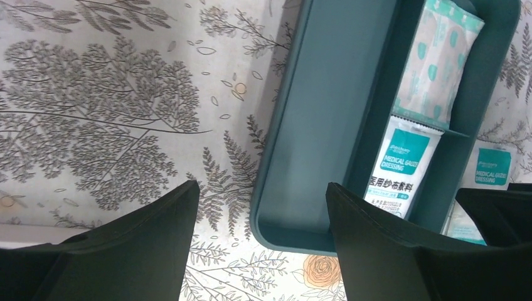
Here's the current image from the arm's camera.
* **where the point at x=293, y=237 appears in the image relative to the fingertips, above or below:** below
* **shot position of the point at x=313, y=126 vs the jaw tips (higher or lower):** higher
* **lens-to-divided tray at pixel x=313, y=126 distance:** 197 mm
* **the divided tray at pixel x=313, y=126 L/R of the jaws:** right
